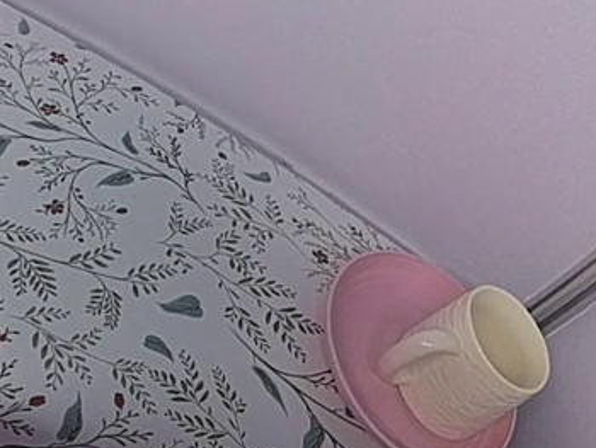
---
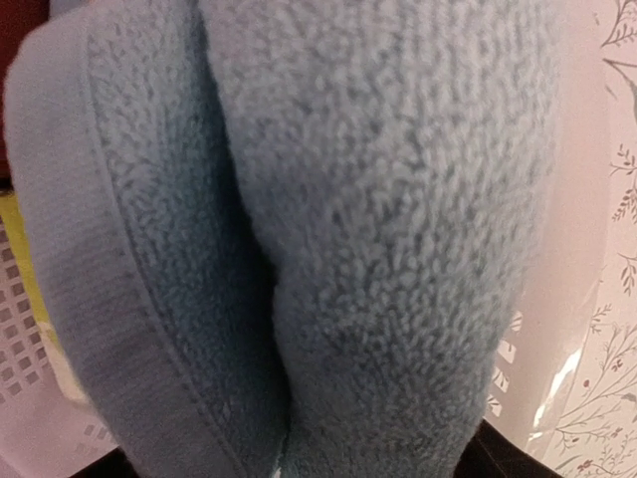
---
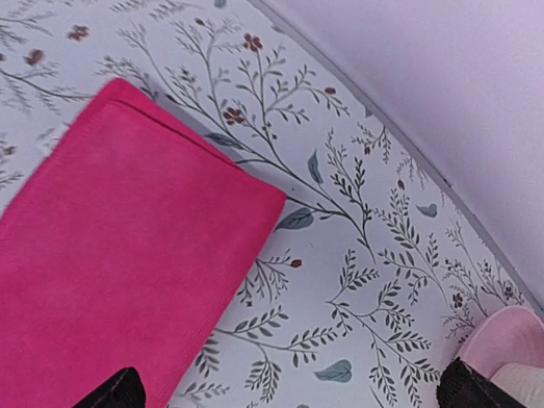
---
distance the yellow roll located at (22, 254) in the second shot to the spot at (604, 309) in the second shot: 35.0 centimetres
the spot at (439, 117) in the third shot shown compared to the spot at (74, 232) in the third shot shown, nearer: the spot at (74, 232) in the third shot shown
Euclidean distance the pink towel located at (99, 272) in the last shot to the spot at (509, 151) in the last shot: 33.1 centimetres
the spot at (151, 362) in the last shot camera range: 19.4 centimetres
